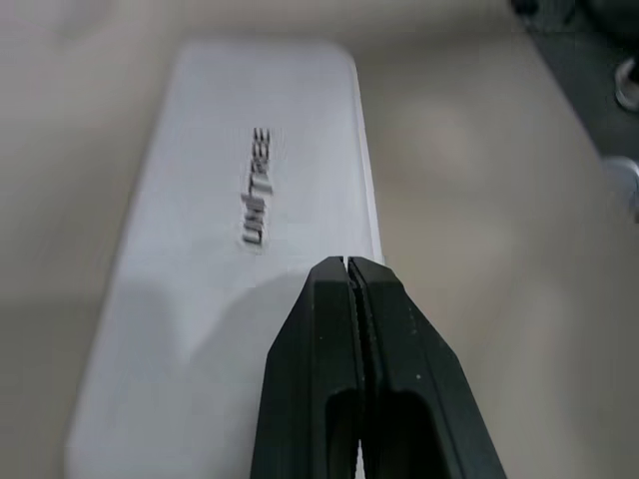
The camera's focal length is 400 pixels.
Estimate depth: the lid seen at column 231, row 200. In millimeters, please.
112 millimeters
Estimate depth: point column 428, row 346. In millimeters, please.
66 millimeters
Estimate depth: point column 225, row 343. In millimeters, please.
94 millimeters
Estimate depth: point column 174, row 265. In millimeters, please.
102 millimeters
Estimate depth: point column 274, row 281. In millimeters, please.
102 millimeters
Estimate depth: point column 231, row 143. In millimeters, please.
121 millimeters
